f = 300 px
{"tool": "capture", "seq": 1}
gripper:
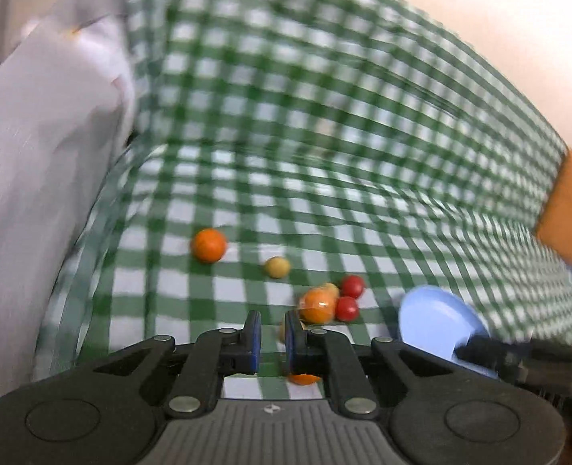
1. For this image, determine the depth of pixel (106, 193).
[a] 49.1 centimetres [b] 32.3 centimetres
b
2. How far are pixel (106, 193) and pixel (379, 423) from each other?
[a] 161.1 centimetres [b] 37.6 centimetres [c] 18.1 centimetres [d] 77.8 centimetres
b
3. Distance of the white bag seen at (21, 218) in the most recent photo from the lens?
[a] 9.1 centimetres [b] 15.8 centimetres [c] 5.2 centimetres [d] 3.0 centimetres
b
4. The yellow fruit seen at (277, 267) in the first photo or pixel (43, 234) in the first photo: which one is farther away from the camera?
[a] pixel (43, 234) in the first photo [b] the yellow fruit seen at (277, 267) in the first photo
b
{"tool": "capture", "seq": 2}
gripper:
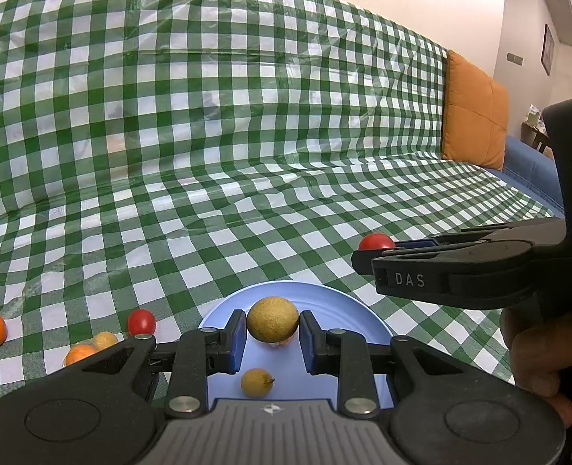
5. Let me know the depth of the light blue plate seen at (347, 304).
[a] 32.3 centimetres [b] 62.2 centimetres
a
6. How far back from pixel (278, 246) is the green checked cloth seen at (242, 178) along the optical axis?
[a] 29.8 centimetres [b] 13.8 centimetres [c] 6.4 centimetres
b
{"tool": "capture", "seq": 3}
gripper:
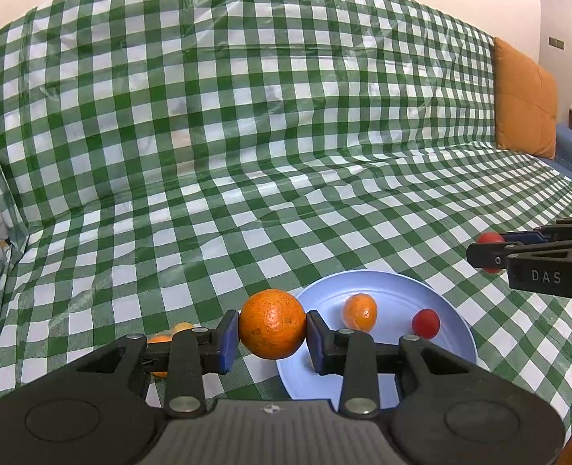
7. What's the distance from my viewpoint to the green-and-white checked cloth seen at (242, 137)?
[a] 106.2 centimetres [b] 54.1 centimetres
b
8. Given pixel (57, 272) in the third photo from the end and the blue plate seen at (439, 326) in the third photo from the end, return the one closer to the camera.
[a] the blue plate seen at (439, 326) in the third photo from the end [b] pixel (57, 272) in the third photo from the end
b
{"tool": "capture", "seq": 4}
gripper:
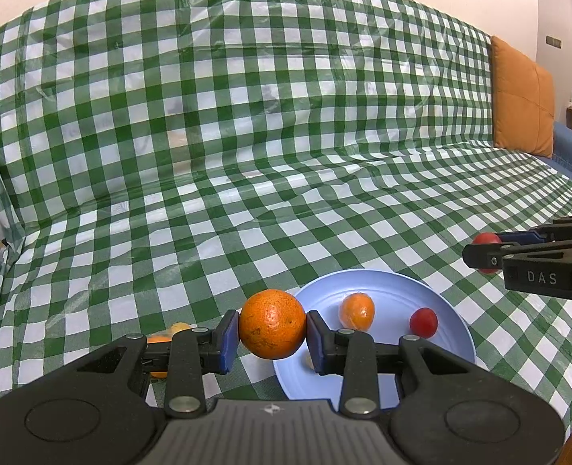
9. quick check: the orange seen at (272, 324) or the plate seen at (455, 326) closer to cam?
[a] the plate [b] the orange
b
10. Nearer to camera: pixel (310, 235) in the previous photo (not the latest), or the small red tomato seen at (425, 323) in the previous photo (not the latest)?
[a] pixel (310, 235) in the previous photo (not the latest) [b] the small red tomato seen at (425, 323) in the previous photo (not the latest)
b
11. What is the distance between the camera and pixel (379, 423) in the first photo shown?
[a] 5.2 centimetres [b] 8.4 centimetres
a
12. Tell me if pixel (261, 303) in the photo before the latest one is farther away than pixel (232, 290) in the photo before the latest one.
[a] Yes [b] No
b
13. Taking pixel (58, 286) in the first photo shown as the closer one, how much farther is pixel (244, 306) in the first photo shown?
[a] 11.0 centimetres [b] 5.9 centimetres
a
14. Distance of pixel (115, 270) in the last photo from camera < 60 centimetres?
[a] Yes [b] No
a
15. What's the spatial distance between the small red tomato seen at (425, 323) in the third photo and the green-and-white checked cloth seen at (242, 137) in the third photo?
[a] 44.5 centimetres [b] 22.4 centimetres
a
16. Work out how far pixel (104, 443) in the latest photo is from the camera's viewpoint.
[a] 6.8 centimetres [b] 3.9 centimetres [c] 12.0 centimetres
b
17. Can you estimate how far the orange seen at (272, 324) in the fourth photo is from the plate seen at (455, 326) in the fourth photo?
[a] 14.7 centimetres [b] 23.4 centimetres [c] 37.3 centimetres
b
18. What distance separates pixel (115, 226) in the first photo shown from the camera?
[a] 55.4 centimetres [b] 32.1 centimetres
b
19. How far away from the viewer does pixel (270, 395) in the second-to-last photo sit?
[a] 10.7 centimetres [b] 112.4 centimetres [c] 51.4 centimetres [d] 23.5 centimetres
d
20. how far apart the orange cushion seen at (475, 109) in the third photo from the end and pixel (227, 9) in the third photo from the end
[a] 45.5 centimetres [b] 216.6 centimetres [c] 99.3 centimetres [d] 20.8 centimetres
c
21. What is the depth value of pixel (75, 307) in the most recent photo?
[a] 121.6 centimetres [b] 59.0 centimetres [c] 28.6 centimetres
c
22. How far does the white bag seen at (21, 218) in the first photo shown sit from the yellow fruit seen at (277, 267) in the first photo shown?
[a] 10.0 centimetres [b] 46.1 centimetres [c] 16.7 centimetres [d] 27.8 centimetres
d
